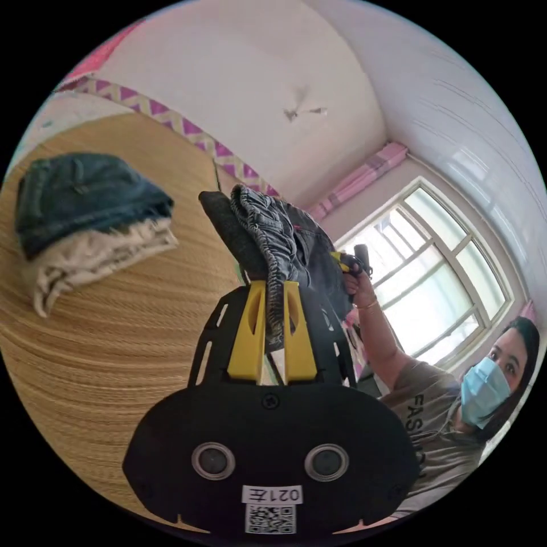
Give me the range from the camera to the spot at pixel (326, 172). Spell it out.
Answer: two hundred twelve centimetres
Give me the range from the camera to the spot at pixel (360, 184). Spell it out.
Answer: two hundred two centimetres
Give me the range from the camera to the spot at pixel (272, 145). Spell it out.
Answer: one hundred sixty centimetres
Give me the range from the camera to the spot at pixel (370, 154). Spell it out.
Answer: one hundred ninety-one centimetres
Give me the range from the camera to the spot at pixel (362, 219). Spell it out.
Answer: two hundred eight centimetres
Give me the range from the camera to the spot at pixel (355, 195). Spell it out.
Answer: two hundred seventeen centimetres
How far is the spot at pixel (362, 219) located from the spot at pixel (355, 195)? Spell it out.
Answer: forty-five centimetres
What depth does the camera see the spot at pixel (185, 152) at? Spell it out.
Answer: ninety-one centimetres
